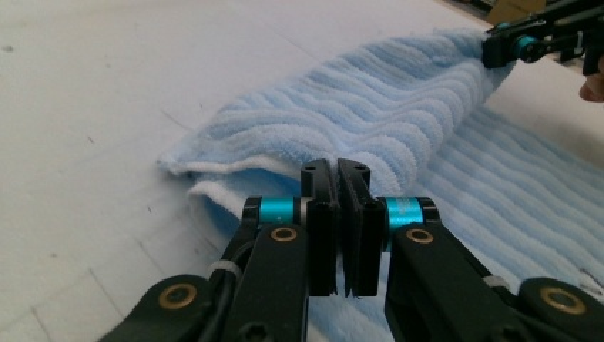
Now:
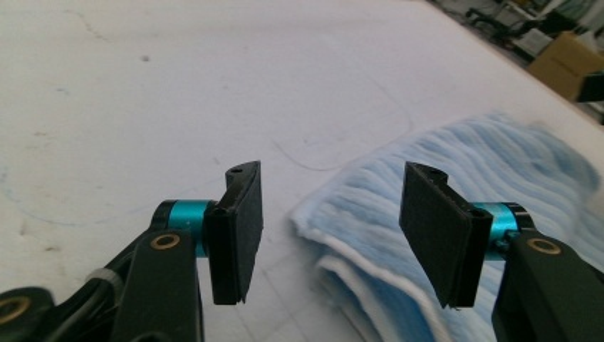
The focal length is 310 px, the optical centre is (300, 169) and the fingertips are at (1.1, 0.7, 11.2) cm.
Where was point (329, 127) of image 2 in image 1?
[231, 89]
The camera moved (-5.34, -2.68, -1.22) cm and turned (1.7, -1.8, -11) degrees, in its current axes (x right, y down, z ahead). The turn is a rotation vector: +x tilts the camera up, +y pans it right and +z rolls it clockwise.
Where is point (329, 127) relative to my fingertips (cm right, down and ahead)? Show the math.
In image 1: (231, 89)
Lens distortion: small
Corrected for the turn = (231, 89) rotated by (-1.7, 1.8, 11) degrees = (257, 89)
Disparity in x = 257 - 329 = -72 px
Pixels from centre = 257 - 300 = -43 px
Depth = (focal length * move right - pixels from centre * move ahead) / disparity = (310 * (-5.34) - (-43) * (-1.22)) / (-72) = (-1655.4 - 52.46) / (-72) = -1707.86 / (-72) = 23.7 cm
Right of the camera = (x - centre x) * depth / focal length = (329 - 300) * 23.7 / 310 = 2.2 cm
Down from the camera = (y - centre y) * depth / focal length = (127 - 169) * 23.7 / 310 = -3.2 cm
Offset = (right, down, depth) - fingertips = (2.2, -3.2, 23.7) - (1.1, 0.7, 11.2) = (1.1, -3.9, 12.5) cm
Would closing now pinch that exact spot? no
